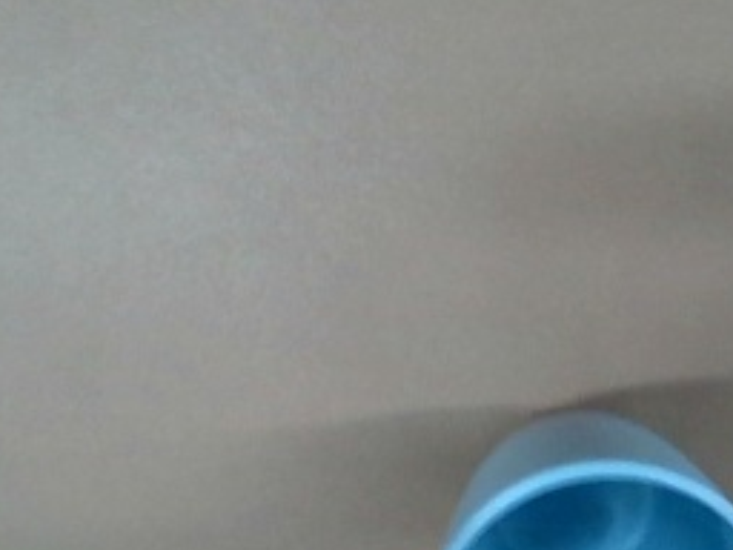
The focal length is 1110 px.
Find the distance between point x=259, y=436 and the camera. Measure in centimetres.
31.7 centimetres
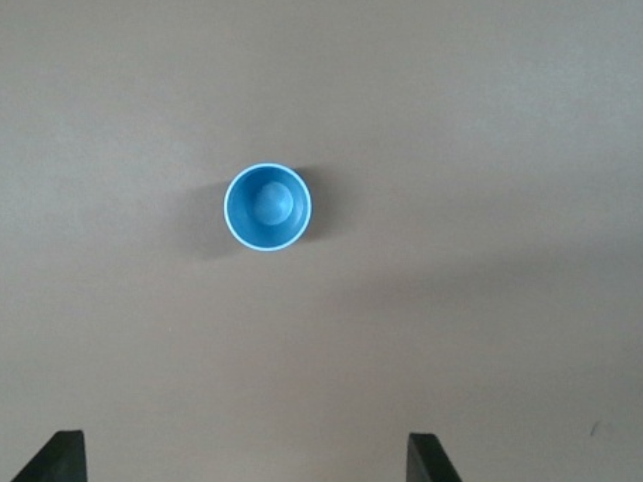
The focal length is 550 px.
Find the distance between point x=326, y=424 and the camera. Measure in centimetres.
61.6 centimetres
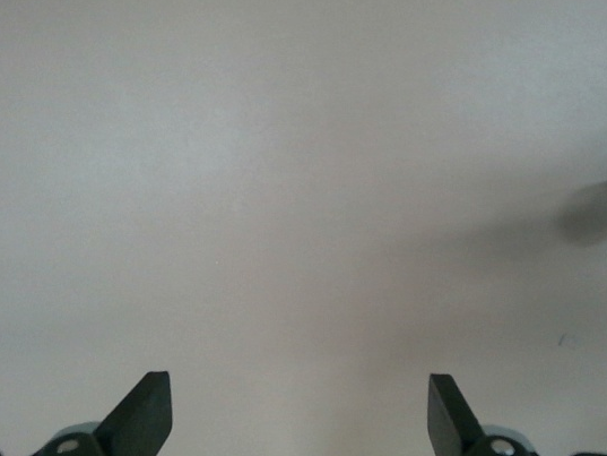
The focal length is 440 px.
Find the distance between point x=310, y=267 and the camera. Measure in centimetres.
59.9 centimetres
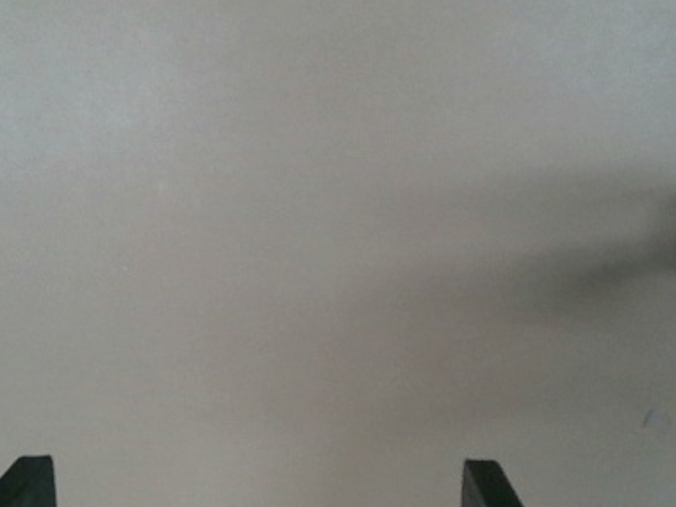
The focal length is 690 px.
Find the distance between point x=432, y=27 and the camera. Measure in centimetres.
57.9 centimetres
